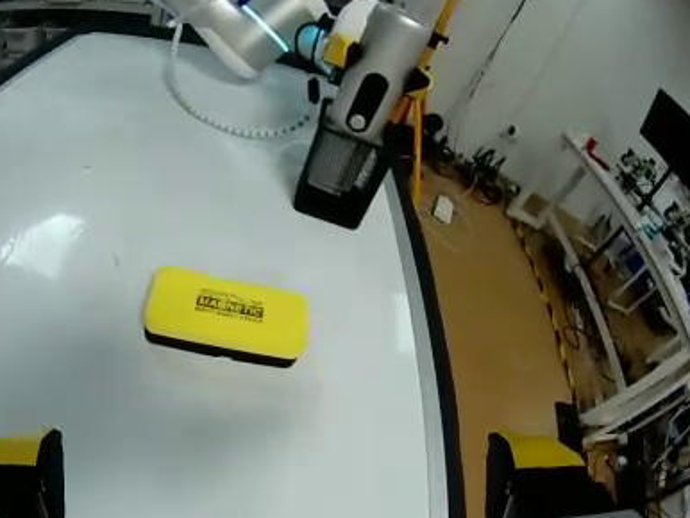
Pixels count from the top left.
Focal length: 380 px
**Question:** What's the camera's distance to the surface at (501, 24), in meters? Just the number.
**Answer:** 2.010

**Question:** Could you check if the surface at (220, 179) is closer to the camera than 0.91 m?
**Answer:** yes

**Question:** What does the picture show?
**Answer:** A yellow magnetic eraser lies on a glossy white tabletop, with a black mesh holder and a silver robot arm near the top and a cluttered room to the right.

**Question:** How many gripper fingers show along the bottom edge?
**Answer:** Two gripper fingers.

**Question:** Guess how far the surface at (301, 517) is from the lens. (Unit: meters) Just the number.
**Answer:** 0.191

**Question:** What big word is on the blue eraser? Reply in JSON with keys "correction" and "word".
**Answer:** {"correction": "The eraser is yellow, not blue.", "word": "MAGNETIC"}

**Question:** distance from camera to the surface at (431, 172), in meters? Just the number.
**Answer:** 2.399

